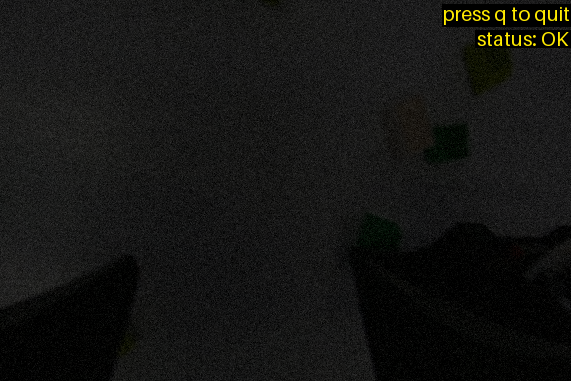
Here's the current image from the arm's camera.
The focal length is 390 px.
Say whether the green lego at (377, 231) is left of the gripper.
nope

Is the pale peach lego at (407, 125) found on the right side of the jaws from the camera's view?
yep

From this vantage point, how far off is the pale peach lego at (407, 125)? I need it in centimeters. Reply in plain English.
From the lens, the pale peach lego at (407, 125) is about 32.6 cm away.

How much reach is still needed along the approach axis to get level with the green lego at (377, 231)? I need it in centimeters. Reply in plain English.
Counting only the direction the gripper points, the green lego at (377, 231) is ahead of the jaw tips by 12.2 cm.

